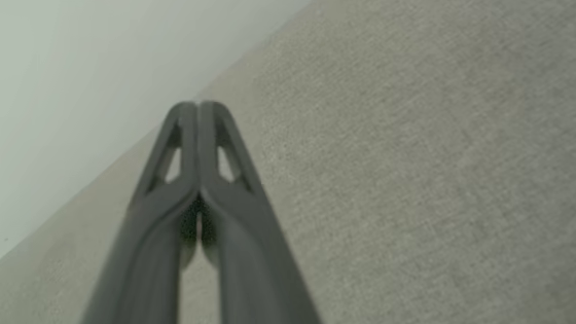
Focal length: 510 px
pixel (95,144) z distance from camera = 73.4cm
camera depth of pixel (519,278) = 19.4cm
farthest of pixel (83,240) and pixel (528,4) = Pixel (83,240)
